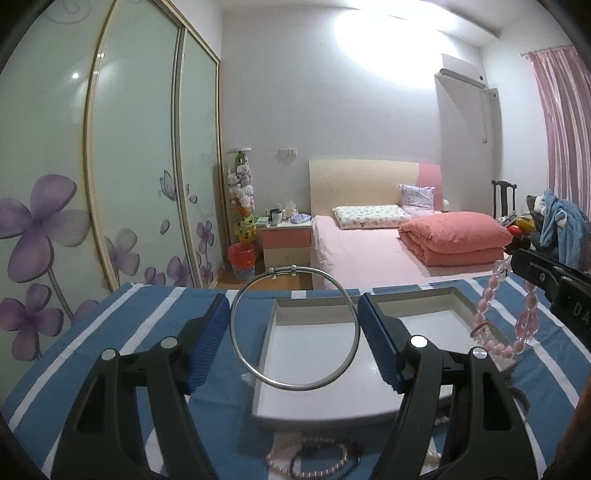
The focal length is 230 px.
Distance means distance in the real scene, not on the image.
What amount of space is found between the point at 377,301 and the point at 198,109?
6.237 feet

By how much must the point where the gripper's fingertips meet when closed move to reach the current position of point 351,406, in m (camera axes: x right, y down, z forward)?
(0.060, 0.140, 0.057)

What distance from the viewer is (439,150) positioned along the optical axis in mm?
1998

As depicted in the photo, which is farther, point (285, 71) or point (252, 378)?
point (285, 71)

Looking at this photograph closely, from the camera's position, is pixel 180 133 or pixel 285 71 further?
pixel 285 71

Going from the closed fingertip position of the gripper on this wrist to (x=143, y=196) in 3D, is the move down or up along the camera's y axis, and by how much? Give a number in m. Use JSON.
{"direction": "up", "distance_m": 0.271}

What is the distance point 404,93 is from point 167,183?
7.832ft

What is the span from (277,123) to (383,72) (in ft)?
4.216

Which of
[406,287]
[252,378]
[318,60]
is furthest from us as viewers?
[318,60]

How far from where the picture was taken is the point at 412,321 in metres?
0.309

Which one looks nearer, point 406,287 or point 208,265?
point 406,287

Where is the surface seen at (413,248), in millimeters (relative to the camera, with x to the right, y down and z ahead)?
(750, 49, 1303)

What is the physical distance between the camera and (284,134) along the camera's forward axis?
203.4 cm

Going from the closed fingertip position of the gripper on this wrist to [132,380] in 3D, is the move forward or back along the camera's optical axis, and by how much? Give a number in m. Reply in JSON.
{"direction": "back", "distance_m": 0.076}

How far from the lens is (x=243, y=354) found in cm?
27.3

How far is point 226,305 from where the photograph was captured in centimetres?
11.1

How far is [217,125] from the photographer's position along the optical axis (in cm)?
194.3

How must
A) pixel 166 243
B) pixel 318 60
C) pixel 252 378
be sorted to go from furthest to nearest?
1. pixel 318 60
2. pixel 166 243
3. pixel 252 378

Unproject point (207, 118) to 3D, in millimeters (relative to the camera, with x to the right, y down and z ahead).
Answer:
(-785, -1096, 1711)

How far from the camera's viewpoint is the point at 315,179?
2098 mm

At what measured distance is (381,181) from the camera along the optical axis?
6.793ft

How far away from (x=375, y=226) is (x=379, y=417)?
68.39 inches

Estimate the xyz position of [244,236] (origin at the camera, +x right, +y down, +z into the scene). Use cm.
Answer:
(-47.3, -4.1, 211.1)

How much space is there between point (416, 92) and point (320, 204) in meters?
1.695

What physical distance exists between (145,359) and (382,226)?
6.145 ft

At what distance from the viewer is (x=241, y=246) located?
2.047 m

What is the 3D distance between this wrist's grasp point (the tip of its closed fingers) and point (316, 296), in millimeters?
290
